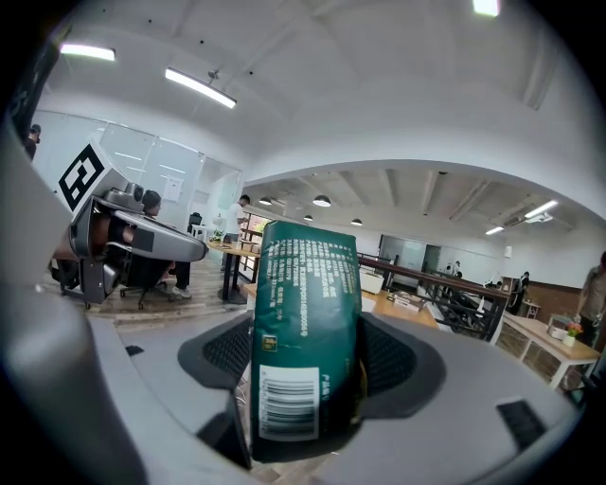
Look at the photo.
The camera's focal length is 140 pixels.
Depth check: which is nearer the camera, the point at <309, 154> or the tissue pack seen at <304, 341>? -> That would be the tissue pack seen at <304, 341>.
What's the depth to the point at <291, 357>? -> The depth is 0.06 m.
How far is the point at <376, 154> from me, looking through this camera? -> 1.46 m, roughly.
The point at <334, 355> or the point at <227, 205>, which one's closer? -> Closer: the point at <334, 355>
Please estimate how far the point at <376, 154> lies from the tissue pack seen at <304, 341>. -> It's about 1.97 m.
Distance from camera: which is greater, the point at <355, 149> or the point at <376, 278>? -> That would be the point at <355, 149>.
How far is the point at <309, 154> to the point at <376, 278>? -> That's roughly 2.11 m.
Distance between the point at <334, 355> and the point at <227, 205> please -> I'd say 3.87 m.
